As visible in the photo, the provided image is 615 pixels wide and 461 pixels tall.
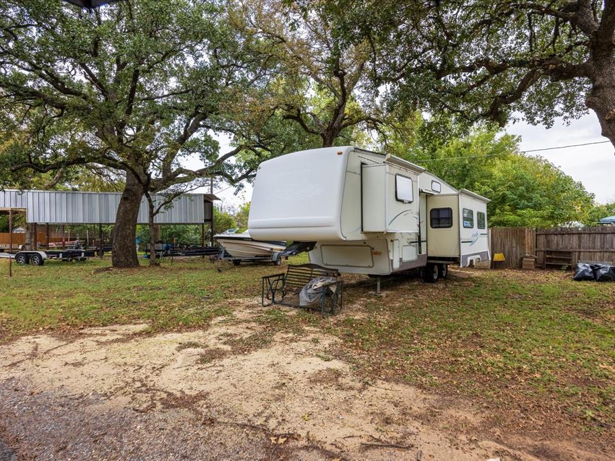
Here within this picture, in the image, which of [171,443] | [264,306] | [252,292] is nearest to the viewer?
[171,443]

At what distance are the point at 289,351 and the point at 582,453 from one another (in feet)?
10.0

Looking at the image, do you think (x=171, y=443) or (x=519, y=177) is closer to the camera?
(x=171, y=443)

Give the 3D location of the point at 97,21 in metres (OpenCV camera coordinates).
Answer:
(-7.12, -7.11, 12.36)

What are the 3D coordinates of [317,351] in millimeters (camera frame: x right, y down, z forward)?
(136, 1577, 4674)

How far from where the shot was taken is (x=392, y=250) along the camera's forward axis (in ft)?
24.7

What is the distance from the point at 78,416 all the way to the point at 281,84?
13.4 m

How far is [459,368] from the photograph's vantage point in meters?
4.07

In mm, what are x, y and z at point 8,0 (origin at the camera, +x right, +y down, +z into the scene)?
(-8140, -6274, 9983)

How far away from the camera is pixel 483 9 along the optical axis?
711 centimetres

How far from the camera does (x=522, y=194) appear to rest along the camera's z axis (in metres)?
16.3

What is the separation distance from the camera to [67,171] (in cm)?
1478

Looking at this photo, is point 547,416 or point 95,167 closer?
point 547,416

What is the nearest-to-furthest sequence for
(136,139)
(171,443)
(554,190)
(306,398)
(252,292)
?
1. (171,443)
2. (306,398)
3. (252,292)
4. (136,139)
5. (554,190)

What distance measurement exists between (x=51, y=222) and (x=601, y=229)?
79.8 feet

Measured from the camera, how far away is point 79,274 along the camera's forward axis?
41.5 ft

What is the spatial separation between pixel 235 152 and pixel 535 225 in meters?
13.3

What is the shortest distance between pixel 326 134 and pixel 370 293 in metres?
6.94

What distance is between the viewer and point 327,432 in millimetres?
2804

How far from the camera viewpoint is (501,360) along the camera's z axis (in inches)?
167

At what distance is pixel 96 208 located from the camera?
63.6 feet

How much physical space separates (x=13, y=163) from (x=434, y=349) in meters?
13.6

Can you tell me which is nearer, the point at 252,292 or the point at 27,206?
the point at 252,292
